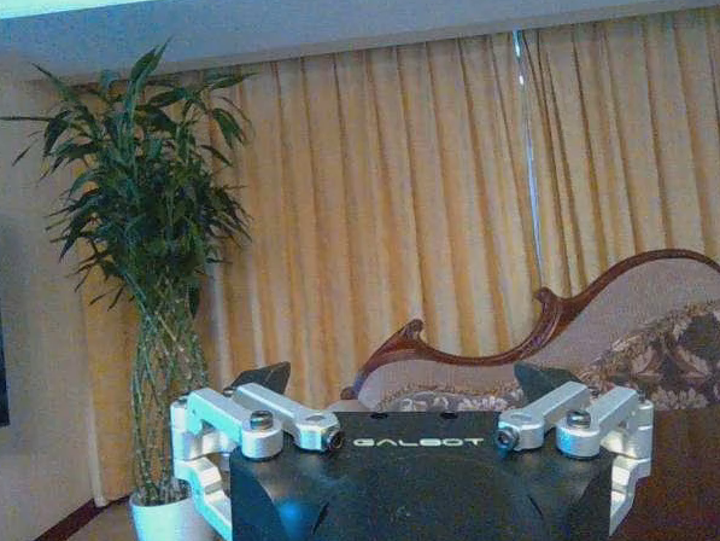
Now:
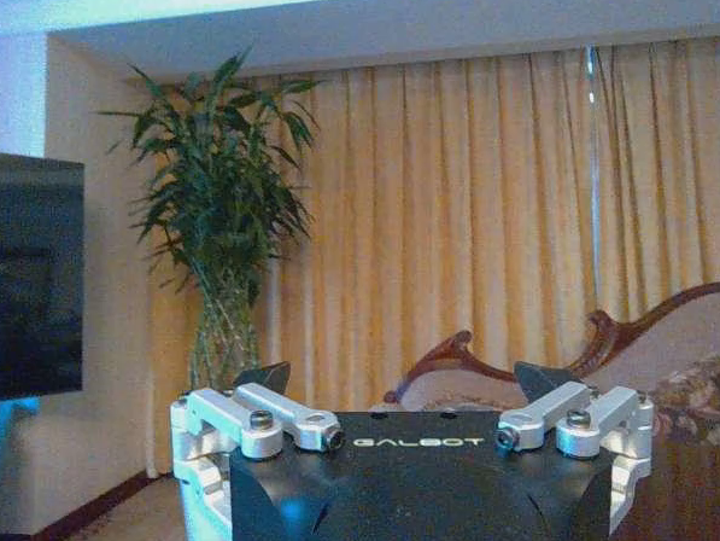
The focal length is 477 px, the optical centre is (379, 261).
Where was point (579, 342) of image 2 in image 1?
[526, 320]
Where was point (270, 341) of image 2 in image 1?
[217, 349]
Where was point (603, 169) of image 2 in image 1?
[537, 150]
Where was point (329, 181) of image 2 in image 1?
[267, 178]
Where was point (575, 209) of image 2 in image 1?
[514, 190]
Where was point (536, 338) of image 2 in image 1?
[485, 321]
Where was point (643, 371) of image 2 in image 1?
[588, 343]
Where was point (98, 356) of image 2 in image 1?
[27, 385]
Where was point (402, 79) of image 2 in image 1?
[333, 69]
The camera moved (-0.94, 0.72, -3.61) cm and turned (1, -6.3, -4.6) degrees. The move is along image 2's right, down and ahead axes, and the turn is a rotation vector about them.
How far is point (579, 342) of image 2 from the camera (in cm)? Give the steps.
Same point in image 1: (526, 320)
Lens distortion: small
With the camera's turn undone = (526, 320) rotated by (-1, 6.3, 4.6) degrees = (580, 345)
Parallax in y = 345 - 342 = 3 px, too small to triangulate
Depth by eye: about 241.5 cm
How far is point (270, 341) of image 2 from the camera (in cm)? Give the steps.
Same point in image 1: (217, 349)
Lens distortion: small
With the camera's turn undone = (217, 349) rotated by (-1, 6.3, 4.6) degrees = (267, 344)
Parallax in x = 267 - 270 = -3 px, too small to triangulate
Depth by eye: about 268.3 cm
